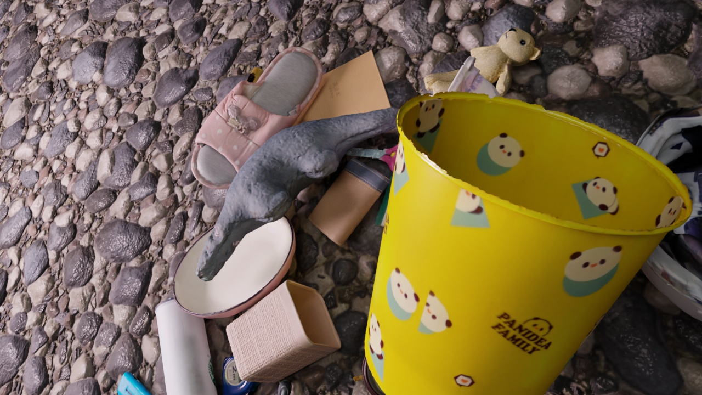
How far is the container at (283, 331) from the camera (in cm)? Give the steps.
Edges: (233, 358), (327, 308)
True span ~ 13.7 cm
Span in pixels = sqrt((327 - 233)**2 + (358 - 308)**2) = 106 px
Focal length ~ 500 px
Depth = focal length * true span / span in pixels = 500 * 13.7 / 106 = 64.6 cm
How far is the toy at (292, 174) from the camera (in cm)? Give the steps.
Edges: (196, 272), (398, 108)
True span ~ 37.0 cm
Span in pixels = sqrt((398 - 196)**2 + (272 - 108)**2) = 260 px
Depth = focal length * true span / span in pixels = 500 * 37.0 / 260 = 71.2 cm
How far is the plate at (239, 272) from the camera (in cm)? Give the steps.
Edges: (176, 267), (289, 267)
True span ~ 16.2 cm
Span in pixels = 289 - 176 = 113 px
Depth = focal length * true span / span in pixels = 500 * 16.2 / 113 = 71.7 cm
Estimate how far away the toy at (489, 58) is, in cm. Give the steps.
Edges: (431, 93), (530, 34)
True span ~ 15.7 cm
Span in pixels = sqrt((530 - 431)**2 + (93 - 34)**2) = 115 px
Depth = focal length * true span / span in pixels = 500 * 15.7 / 115 = 68.3 cm
